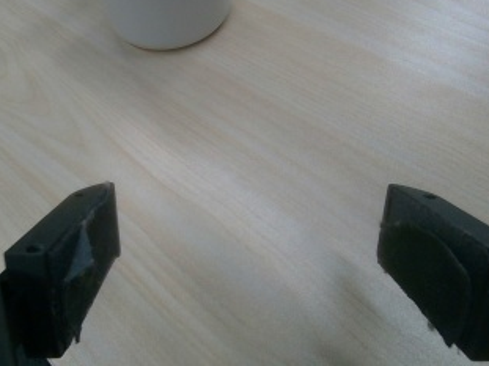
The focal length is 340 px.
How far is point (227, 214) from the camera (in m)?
0.135
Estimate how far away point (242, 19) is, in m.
0.193
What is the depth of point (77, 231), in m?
0.071
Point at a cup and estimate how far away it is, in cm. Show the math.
Pixel: (162, 18)
Edge pixels: (109, 19), (224, 19)
Apparent span = 224 − 109 = 115 px
Real span ≈ 6.1 cm
Depth = focal length × real span ÷ apparent span = 340 × 6.1 ÷ 115 = 18.0 cm
